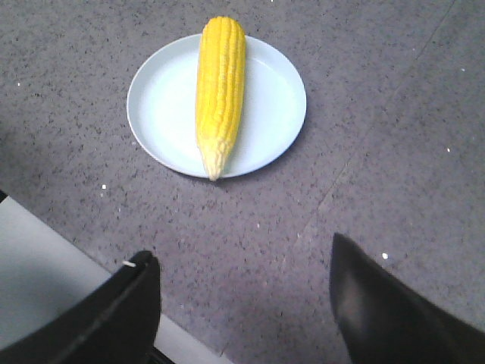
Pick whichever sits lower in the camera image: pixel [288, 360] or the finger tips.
In the camera image, pixel [288, 360] appears lower than the finger tips.
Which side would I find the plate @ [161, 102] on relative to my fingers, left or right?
Left, I think.
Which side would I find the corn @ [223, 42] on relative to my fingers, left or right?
Left, I think.
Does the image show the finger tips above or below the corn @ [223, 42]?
The finger tips appear below the corn @ [223, 42] in the image.
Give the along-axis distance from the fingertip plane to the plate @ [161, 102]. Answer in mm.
I'd say 305 millimetres.
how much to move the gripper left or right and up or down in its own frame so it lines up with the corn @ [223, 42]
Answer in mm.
Shift 22 millimetres to the left and 62 millimetres up.
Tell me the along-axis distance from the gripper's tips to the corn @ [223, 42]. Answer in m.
Still 0.300 metres.
